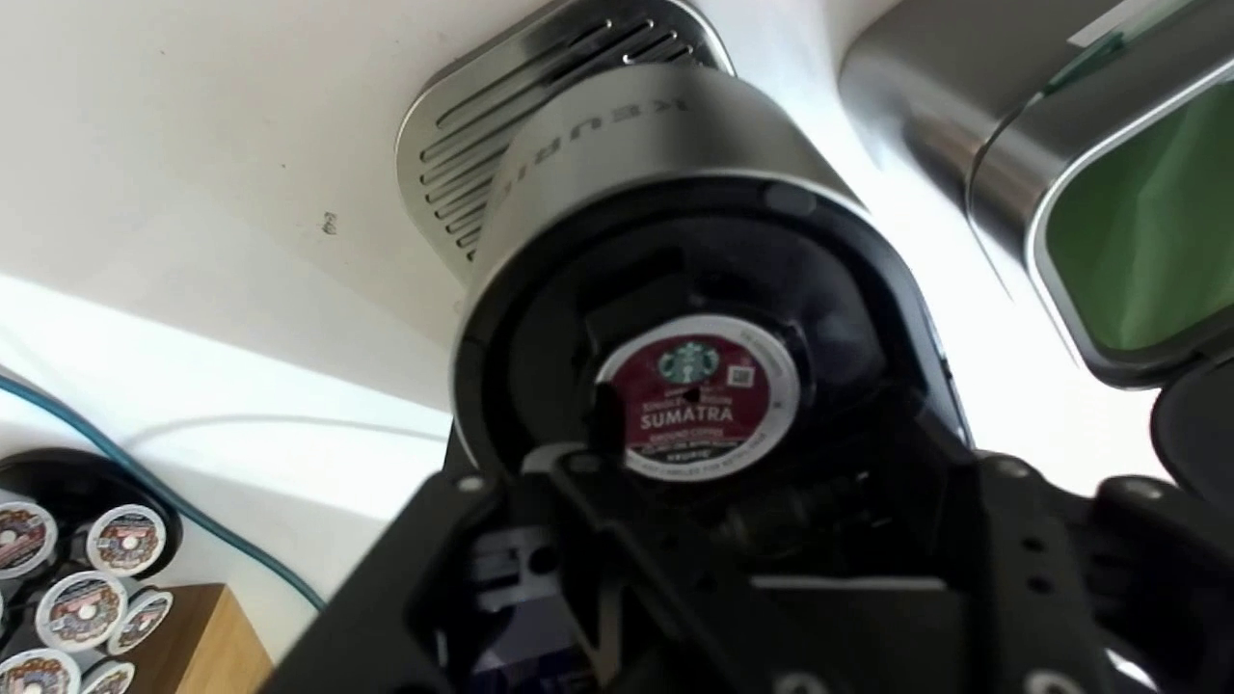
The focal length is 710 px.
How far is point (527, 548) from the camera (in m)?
0.114
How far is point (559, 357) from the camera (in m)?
0.174
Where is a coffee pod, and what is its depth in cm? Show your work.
Position in the image: (83, 605)
Endpoints: (54, 584), (107, 637)
Size in pixels = √((107 − 54)² + (637 − 584)²) = 75 px
Physical size ≈ 5.0 cm
Distance from the camera = focal length × physical size ÷ size in pixels = 710 × 5.0 ÷ 75 = 47.3 cm
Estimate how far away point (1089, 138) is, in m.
0.234
